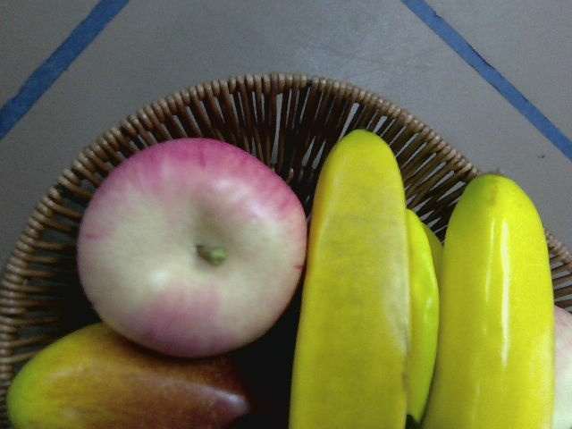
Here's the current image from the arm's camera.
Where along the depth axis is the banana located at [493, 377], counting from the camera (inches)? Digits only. 5.0
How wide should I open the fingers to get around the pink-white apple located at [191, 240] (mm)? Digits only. 77
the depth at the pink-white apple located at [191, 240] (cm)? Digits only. 13.5
